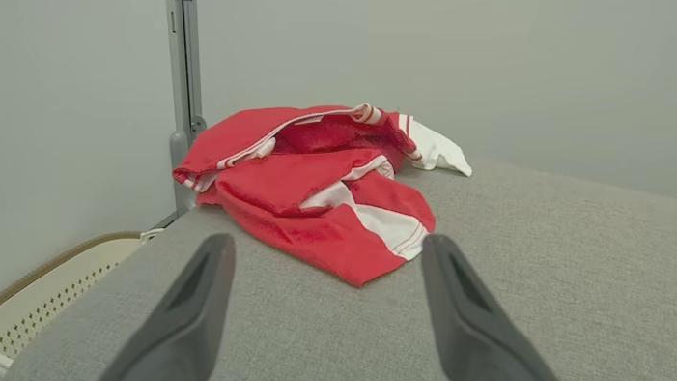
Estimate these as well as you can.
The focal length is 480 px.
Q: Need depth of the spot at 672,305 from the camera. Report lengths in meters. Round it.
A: ~0.33 meters
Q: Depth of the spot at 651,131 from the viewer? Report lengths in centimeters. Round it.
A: ~78 centimeters
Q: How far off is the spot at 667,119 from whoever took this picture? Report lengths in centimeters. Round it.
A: ~77 centimeters
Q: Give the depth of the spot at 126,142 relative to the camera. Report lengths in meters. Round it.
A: ~0.80 meters
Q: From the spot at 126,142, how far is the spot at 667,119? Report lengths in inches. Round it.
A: ~35 inches
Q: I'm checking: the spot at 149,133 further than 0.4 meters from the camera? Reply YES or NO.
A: YES
